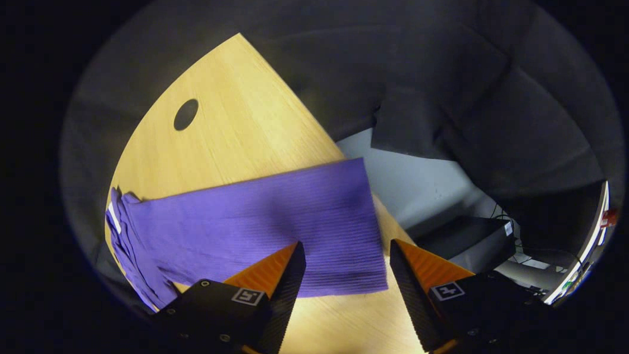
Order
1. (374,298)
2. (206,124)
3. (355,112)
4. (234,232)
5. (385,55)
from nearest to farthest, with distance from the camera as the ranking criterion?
(374,298)
(234,232)
(206,124)
(385,55)
(355,112)

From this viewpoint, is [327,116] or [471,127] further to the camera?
[327,116]

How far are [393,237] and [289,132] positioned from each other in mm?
132

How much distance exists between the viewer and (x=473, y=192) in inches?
25.76

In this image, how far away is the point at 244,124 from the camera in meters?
0.175

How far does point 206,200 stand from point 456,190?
912 millimetres

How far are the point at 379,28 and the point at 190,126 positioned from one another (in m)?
0.453

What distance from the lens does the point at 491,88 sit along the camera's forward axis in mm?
239

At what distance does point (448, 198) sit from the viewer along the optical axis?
69.6 cm

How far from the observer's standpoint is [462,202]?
0.669 metres

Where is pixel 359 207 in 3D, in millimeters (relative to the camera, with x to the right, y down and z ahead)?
(33, 27, 140)

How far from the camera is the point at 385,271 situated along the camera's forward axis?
5.09 inches

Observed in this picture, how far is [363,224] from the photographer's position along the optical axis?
0.138 m

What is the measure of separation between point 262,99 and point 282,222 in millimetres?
135

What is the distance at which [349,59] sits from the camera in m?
0.421

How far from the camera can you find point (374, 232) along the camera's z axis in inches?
5.33

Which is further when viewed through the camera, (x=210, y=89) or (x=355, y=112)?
(x=355, y=112)

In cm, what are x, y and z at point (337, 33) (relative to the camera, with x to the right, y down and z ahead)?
(3.8, -37.6, 32.0)

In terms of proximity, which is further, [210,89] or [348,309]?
[210,89]

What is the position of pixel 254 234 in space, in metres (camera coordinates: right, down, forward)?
(-0.054, 0.058, 0.157)

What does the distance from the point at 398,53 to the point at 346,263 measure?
0.550m

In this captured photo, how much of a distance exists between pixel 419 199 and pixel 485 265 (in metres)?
0.451

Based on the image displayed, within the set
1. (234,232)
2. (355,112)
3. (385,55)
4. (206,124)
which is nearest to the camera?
(234,232)
